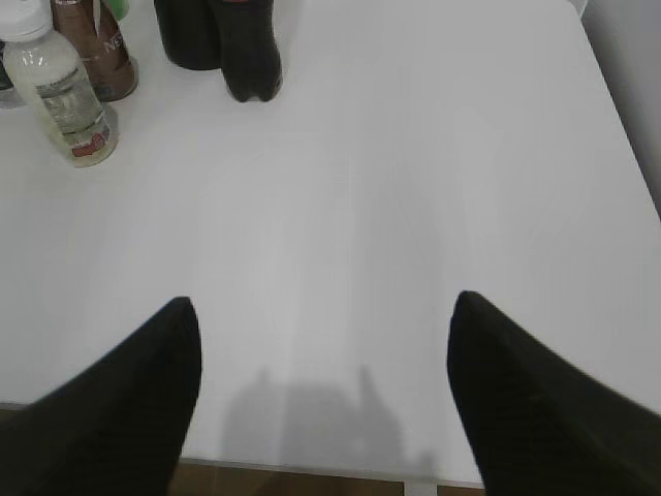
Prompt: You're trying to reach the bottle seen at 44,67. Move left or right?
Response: Looks like left.

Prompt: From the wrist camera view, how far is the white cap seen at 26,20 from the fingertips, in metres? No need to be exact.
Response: The fingertips are 0.35 m from the white cap seen at 26,20.

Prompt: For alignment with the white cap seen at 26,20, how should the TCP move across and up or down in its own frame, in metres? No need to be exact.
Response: To line the gripper up with the white cap seen at 26,20 in its own frame, it should move 0.20 m to the left and 0.06 m up.

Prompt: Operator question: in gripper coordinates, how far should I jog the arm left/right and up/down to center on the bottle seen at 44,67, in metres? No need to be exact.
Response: The alignment correction needed for the bottle seen at 44,67 in the gripper's own frame is 0.20 m to the left and 0.03 m up.

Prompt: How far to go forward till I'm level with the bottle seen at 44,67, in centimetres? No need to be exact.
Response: Around 29 cm to go.

